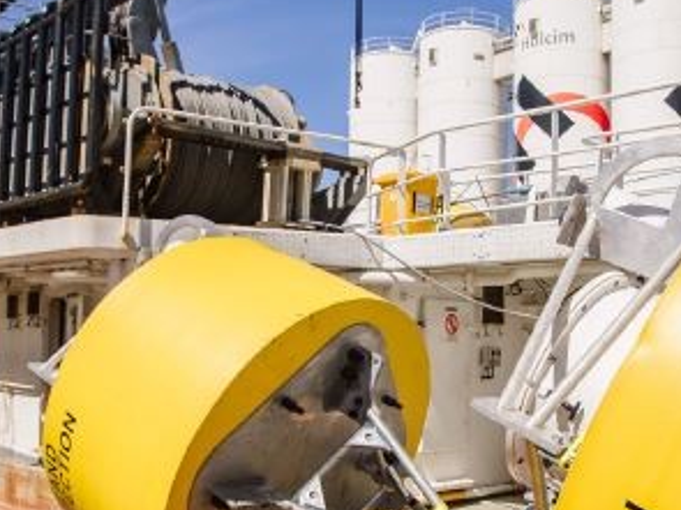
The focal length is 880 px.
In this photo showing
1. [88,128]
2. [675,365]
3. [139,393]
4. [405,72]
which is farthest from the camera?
[405,72]

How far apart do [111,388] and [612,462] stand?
124 inches

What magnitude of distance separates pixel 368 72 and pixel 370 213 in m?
19.5

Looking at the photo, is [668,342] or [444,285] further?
[444,285]

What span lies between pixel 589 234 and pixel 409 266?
215 inches

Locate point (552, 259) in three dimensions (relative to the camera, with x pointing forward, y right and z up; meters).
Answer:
(7.84, 1.89, -0.05)

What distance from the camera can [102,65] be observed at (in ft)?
29.5

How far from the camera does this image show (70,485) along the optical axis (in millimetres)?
5097

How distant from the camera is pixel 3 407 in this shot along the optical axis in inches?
381

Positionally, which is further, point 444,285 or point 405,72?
point 405,72

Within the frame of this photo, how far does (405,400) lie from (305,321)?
1.22m

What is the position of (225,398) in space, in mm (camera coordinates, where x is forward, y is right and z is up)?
(4402, -579, -724)

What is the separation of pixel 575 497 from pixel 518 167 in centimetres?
2318

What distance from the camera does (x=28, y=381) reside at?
1132cm

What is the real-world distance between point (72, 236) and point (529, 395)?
5633mm

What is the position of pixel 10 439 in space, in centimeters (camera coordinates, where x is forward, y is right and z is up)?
(953, -358, -202)

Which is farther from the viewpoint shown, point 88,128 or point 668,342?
point 88,128

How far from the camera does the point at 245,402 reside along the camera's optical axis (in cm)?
454

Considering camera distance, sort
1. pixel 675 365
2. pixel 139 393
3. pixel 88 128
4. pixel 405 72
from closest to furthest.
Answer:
pixel 675 365 < pixel 139 393 < pixel 88 128 < pixel 405 72

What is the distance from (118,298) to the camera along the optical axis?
17.3ft

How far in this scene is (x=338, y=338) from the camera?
495 cm

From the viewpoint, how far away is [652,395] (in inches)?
99.2

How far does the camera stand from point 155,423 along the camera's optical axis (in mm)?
4545
